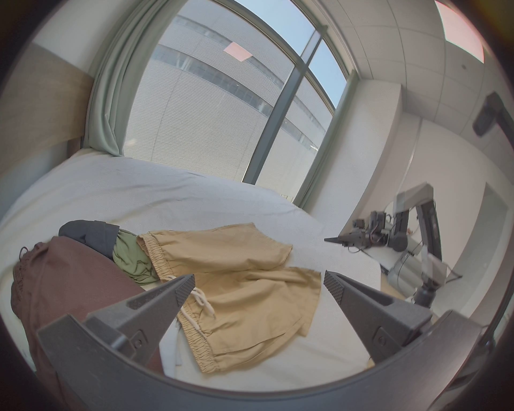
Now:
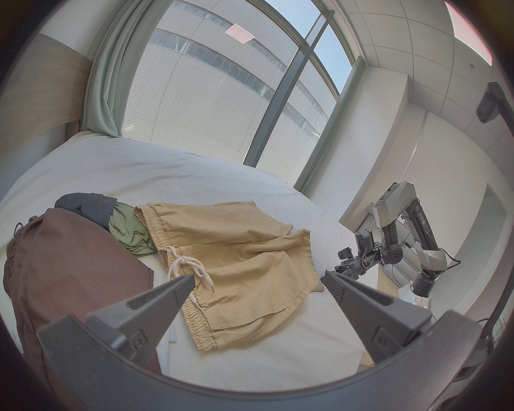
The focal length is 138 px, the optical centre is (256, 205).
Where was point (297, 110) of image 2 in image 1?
[294, 125]
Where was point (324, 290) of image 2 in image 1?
[323, 311]
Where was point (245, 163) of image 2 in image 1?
[245, 180]
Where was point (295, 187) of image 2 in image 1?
[294, 202]
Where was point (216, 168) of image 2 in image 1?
[216, 187]
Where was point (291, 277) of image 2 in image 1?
[290, 301]
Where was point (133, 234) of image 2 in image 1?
[137, 263]
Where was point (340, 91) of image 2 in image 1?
[336, 105]
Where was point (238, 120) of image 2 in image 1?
[237, 137]
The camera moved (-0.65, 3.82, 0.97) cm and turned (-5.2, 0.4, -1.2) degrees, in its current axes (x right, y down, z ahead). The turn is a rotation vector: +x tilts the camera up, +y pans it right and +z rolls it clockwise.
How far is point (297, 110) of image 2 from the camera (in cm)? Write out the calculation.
Match in image 1: (294, 125)
Lens distortion: too large to triangulate
Estimated depth ≈ 146.1 cm
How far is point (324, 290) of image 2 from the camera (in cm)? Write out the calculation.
Match in image 1: (323, 311)
Lens distortion: too large to triangulate
Estimated depth ≈ 34.1 cm
